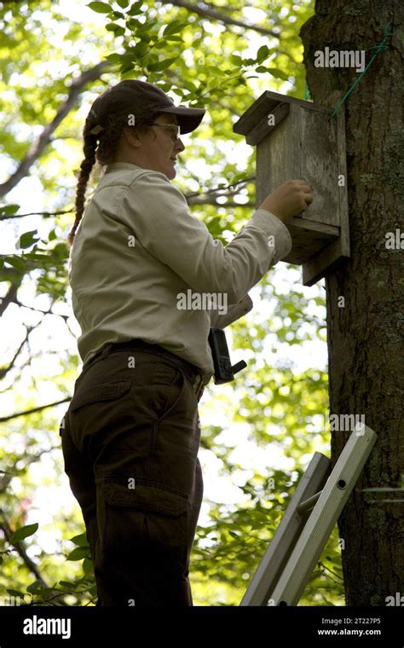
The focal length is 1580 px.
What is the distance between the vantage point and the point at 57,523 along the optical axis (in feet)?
74.5

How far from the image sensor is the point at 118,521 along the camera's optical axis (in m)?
3.98

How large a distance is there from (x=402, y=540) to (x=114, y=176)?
141cm

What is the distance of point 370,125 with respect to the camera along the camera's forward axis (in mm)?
5582

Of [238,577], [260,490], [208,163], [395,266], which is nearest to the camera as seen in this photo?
[395,266]

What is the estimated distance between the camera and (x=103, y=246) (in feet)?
15.3

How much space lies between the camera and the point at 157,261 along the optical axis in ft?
15.0

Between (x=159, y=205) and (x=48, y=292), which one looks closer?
(x=159, y=205)

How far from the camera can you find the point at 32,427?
71.7 ft

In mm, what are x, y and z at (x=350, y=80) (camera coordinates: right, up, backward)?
(545, 892, -5797)

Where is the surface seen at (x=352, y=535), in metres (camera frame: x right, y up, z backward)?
(0.46, -0.65, -4.84)

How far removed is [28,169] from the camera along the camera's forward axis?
1736 centimetres

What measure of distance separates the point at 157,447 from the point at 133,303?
0.50m

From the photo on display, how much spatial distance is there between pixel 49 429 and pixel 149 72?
1371 centimetres

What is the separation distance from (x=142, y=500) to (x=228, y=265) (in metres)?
0.82

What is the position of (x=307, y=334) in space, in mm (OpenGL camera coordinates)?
(1110, -112, -16687)

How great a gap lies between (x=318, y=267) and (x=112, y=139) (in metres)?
0.94

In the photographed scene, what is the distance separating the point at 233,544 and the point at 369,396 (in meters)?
4.83

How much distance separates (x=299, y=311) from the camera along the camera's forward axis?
15.3m

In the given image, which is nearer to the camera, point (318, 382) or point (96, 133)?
point (96, 133)

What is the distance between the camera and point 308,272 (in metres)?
5.76

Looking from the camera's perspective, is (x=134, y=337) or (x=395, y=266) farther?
(x=395, y=266)

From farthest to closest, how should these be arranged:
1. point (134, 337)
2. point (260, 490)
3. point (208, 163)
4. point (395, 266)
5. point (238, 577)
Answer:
point (208, 163) → point (238, 577) → point (260, 490) → point (395, 266) → point (134, 337)
